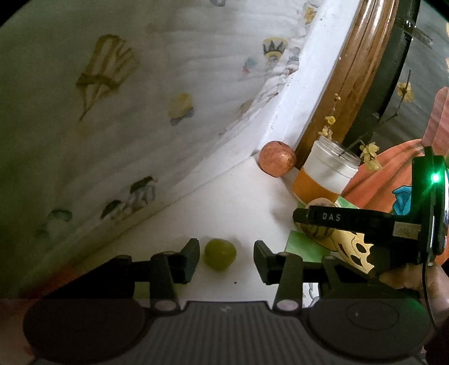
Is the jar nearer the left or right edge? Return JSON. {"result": "right"}
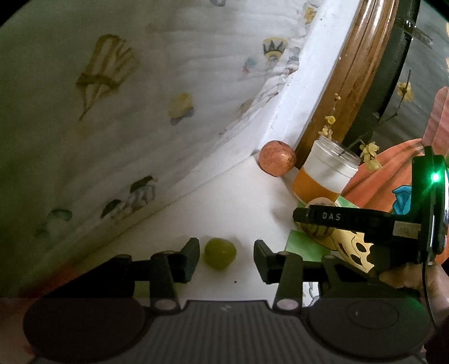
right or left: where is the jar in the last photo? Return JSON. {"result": "right"}
